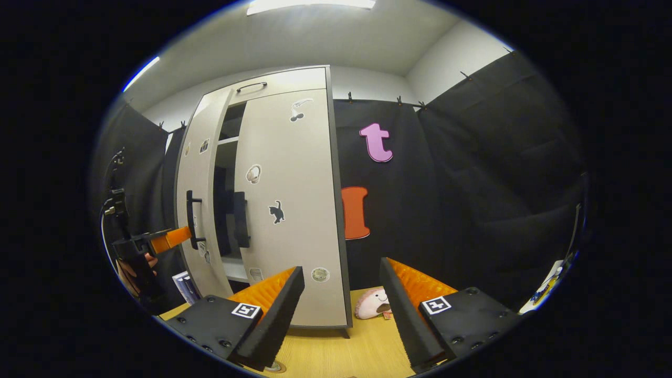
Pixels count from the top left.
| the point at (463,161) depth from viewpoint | 0.758 metres. |
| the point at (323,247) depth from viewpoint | 0.368 metres. |
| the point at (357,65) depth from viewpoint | 1.554 metres. |
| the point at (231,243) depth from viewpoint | 0.704 metres. |
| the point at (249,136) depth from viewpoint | 0.389 metres. |
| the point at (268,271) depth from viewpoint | 0.357 metres. |
